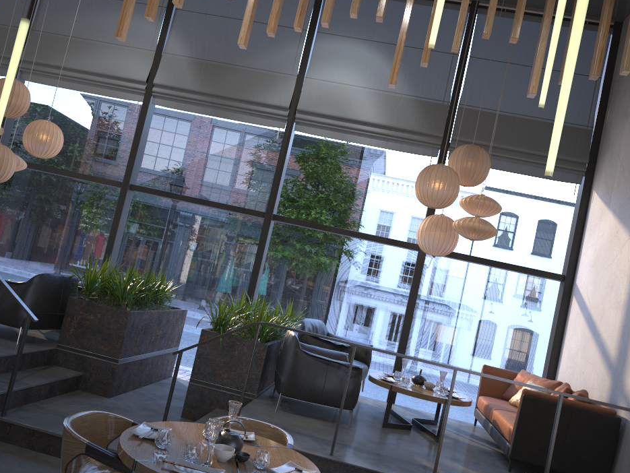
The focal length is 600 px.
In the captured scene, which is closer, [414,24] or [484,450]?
[484,450]

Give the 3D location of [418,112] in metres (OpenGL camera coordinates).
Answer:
(1.35, 1.63, -7.87)

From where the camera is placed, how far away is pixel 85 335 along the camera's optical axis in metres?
6.15

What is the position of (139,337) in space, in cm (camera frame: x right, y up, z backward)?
(-192, -111, -650)

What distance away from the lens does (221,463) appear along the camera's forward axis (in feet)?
9.98

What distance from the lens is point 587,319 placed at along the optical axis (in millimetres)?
6641

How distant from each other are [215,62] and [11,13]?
10.6 ft

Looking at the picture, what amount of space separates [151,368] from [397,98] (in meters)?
4.64

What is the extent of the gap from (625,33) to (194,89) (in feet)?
18.3

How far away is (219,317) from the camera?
5.93 meters

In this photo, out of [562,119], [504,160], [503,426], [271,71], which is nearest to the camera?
[562,119]

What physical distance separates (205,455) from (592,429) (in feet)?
11.8

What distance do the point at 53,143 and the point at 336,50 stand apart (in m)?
3.85

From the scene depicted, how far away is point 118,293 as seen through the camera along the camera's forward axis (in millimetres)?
6211

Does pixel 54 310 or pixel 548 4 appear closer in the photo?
pixel 548 4

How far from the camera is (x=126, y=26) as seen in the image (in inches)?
217

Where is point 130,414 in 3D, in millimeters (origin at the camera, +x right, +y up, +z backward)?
(-1759, -1691, -5656)

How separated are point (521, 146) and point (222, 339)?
14.7ft

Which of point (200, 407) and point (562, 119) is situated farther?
point (200, 407)

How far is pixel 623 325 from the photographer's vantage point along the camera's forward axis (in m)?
5.62

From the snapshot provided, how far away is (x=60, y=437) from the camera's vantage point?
465 centimetres

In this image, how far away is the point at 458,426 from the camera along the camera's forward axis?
6.92 m

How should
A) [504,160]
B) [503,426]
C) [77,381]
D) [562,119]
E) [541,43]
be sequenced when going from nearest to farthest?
[562,119] < [541,43] < [503,426] < [77,381] < [504,160]
